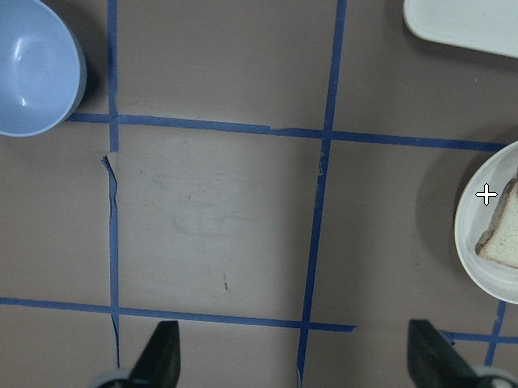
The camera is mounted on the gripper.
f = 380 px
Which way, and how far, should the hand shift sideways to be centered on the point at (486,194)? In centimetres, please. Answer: right: 24.3 centimetres
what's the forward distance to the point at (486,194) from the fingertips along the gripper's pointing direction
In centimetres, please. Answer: 27.5 centimetres
